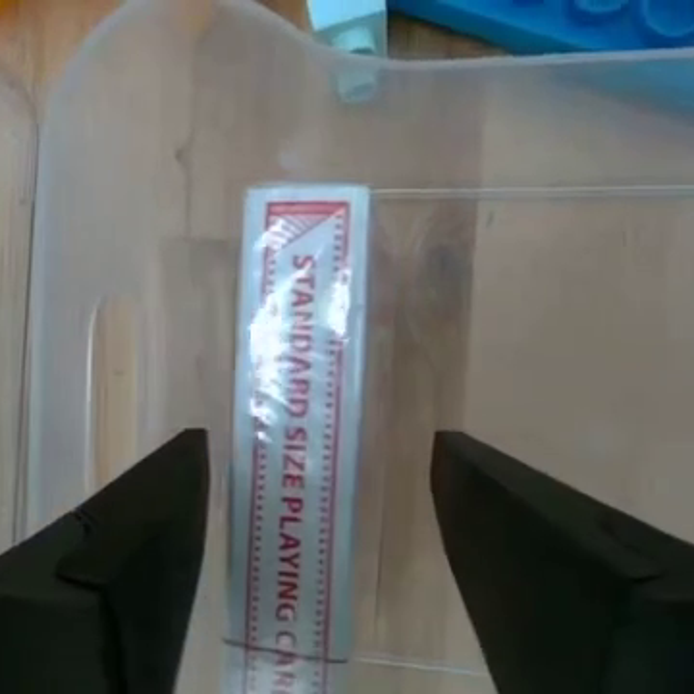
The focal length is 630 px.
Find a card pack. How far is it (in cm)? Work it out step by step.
Location: (301, 386)
Edge pixels: (234, 436), (357, 441)
Apparent span = √((357 − 234)² + (441 − 436)²) = 123 px
Actual span ≈ 1.8 cm
Distance from the camera = focal length × actual span / apparent span = 630 × 1.8 / 123 = 9.2 cm
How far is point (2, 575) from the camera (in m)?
0.06
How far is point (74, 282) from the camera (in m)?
0.18
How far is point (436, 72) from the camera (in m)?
0.16
